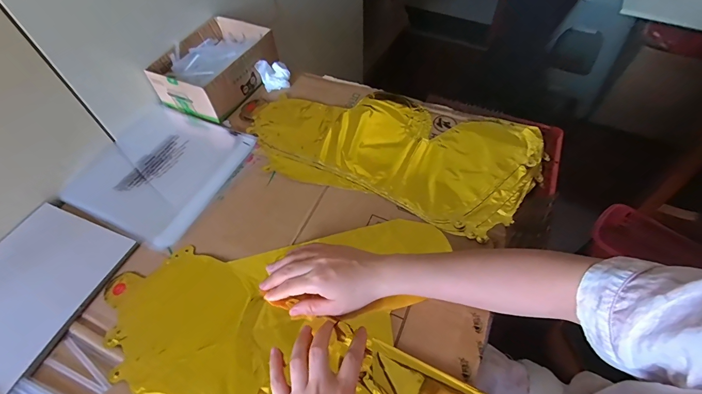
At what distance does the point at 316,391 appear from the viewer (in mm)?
317

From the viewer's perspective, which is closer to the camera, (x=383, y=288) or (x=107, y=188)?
(x=383, y=288)

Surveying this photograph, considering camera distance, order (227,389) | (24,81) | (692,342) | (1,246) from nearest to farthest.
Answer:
(692,342), (227,389), (1,246), (24,81)

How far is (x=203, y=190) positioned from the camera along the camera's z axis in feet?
1.63

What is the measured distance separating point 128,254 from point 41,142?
29.3 centimetres

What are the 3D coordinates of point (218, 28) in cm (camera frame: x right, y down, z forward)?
(-24.9, -31.7, 65.1)

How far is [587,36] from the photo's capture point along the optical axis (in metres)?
1.78

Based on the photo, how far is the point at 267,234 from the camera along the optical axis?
458 mm

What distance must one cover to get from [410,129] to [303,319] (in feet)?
1.11

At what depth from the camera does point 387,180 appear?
0.49 metres

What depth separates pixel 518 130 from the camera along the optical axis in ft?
1.82

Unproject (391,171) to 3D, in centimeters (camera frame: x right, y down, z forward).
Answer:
(5.9, -3.7, 50.4)

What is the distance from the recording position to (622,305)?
0.30m

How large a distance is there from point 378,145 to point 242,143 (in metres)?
0.21

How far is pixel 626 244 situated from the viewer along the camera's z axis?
0.84 meters

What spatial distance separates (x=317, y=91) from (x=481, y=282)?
43.3 cm

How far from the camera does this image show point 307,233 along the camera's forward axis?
0.45 meters

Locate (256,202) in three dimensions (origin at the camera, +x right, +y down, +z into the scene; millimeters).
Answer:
(-134, 8, 489)

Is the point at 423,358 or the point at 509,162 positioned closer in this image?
the point at 423,358

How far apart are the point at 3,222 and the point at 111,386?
1.166 ft

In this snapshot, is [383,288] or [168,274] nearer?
[383,288]

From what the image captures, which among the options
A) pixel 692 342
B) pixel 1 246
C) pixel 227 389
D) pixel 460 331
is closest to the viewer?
pixel 692 342

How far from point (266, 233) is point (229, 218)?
5.9 centimetres
